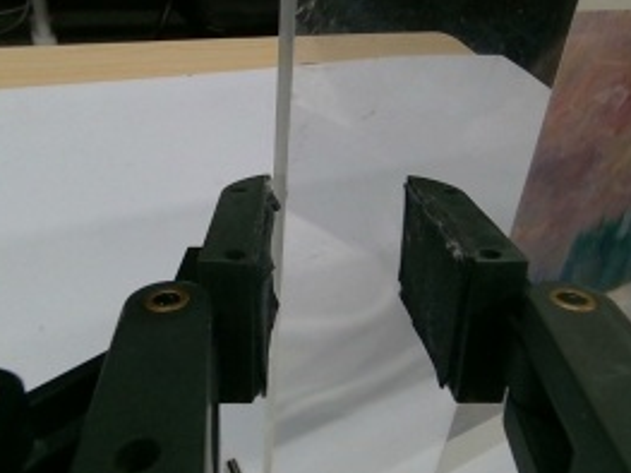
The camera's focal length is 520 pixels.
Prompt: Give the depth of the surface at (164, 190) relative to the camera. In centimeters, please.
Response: The surface at (164, 190) sits about 35.2 cm away.

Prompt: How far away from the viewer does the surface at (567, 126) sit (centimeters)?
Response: Roughly 13.7 cm from the viewpoint.

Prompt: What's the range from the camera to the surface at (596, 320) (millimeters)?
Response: 71 mm or so.

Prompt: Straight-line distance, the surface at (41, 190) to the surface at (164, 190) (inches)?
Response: It's about 3.0 in.

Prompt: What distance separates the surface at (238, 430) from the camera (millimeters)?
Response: Estimated at 251 mm.

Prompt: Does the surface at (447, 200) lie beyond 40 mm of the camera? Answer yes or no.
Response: yes

